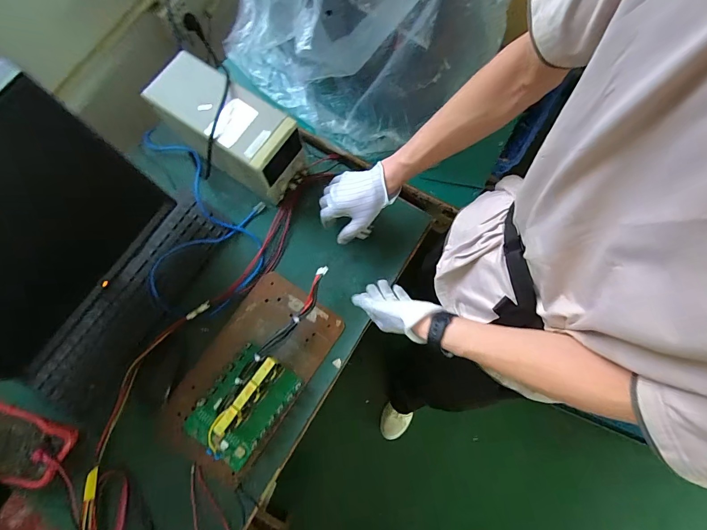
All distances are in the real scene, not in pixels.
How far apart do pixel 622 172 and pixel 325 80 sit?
0.557 m

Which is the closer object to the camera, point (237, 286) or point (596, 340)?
point (596, 340)

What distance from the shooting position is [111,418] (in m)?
0.626

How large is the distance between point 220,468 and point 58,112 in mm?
560

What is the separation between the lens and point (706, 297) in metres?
0.227

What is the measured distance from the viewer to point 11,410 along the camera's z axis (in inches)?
22.28

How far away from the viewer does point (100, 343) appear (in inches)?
25.13

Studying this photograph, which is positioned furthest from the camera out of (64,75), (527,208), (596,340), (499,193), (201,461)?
(64,75)

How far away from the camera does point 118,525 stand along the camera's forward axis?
1.964ft

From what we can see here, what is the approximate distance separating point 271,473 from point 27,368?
45.0 centimetres

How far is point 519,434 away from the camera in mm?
1486

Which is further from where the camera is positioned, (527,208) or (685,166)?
(527,208)

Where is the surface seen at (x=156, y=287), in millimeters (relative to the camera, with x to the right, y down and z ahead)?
(-371, 43, 660)

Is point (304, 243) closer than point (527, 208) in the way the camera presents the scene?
No

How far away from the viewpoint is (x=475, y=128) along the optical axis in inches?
18.24

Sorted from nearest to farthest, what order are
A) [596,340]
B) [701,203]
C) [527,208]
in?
[701,203] → [596,340] → [527,208]

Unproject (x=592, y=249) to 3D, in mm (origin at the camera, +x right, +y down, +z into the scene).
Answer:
(226, -15, 331)

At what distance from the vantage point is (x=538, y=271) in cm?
38.9

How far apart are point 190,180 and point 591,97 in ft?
2.195

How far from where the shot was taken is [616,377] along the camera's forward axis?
0.328m

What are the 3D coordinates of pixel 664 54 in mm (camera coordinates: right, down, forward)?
(196, -133, 221)

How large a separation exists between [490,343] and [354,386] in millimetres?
1082

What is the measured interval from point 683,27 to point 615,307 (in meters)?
0.210
